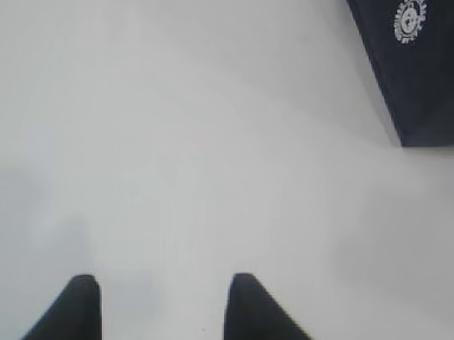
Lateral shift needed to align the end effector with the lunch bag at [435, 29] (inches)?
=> Just about 7.1 inches to the right.
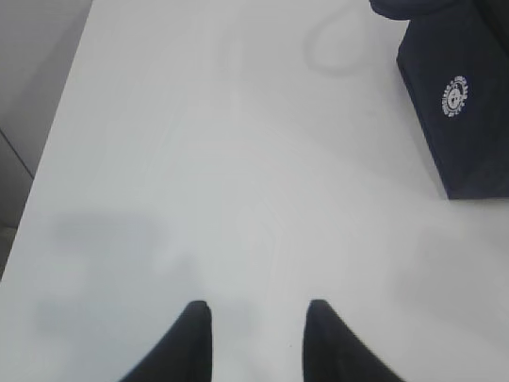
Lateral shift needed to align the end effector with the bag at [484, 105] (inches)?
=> Just about 7.1 inches to the right.
